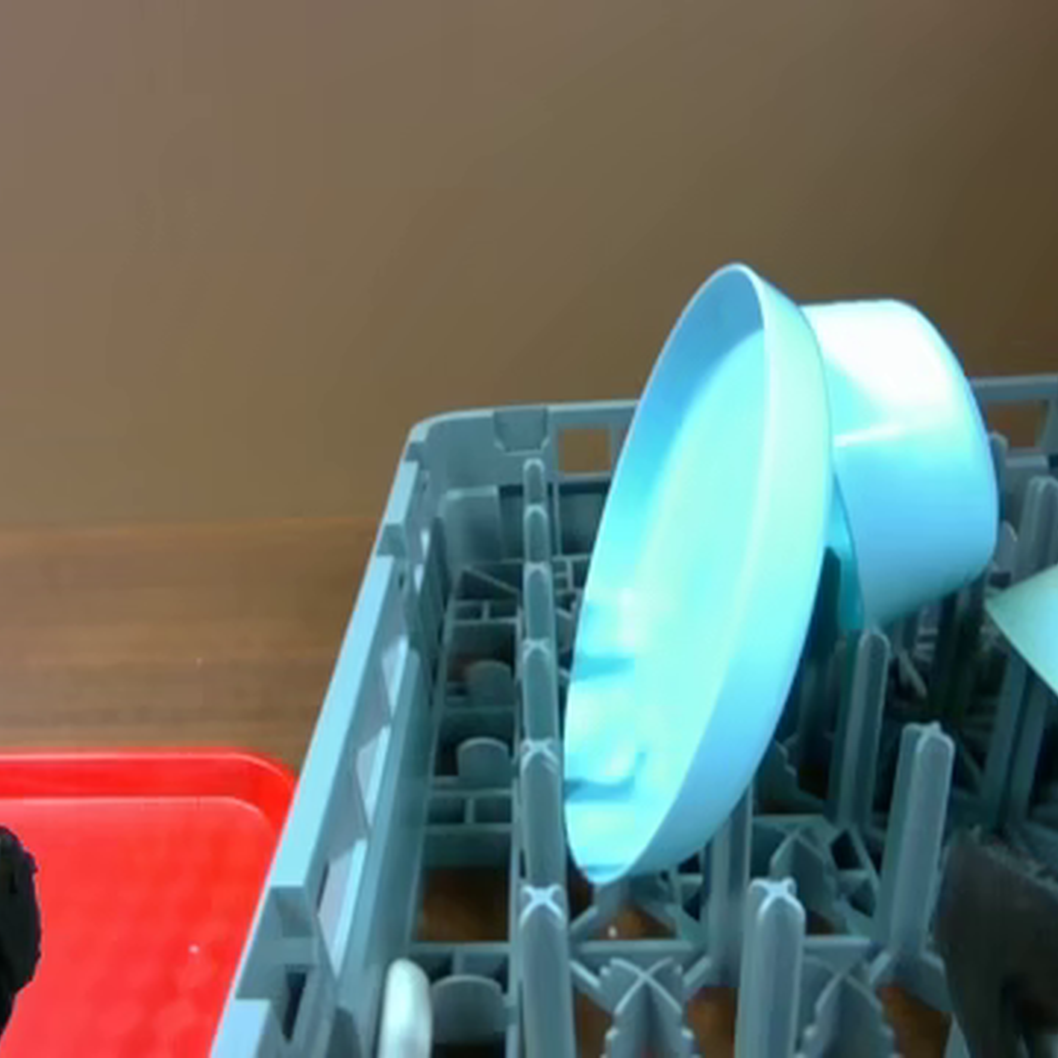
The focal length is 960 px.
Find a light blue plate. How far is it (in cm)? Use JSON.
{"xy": [712, 533], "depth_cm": 33.3}
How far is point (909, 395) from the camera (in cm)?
28.7
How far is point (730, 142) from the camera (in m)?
0.538
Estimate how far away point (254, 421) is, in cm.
62.6
